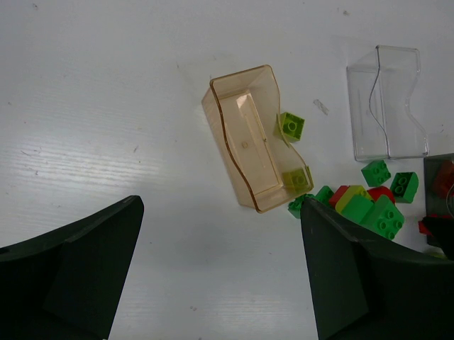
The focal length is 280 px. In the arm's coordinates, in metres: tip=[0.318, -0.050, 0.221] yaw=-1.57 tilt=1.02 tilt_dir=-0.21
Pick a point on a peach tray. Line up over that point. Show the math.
Peach tray: at (245, 134)
Where the gripper would land: (169, 201)
Offset right in the image: about 0.099 m
Offset up in the image: about 0.091 m
Image right, in the arm's axes = (cos(yaw), sin(yaw)) = (cos(-1.57), sin(-1.57)) = (0.001, -1.000)
Image up, in the arm's axes = (-sin(yaw), cos(yaw)) = (1.000, 0.001)
Move = offset right * image right + offset up * image up = 0.099 * (0.001, -1.000) + 0.091 * (1.000, 0.001) = (0.091, -0.099) m
Goal = tip + move = (0.318, -0.050) + (0.091, -0.099) = (0.409, -0.149) m
Length of the move = sqrt(0.091^2 + (-0.099)^2) = 0.134 m
Already lined up (within 0.02 m)? 0.134 >= 0.02, so no
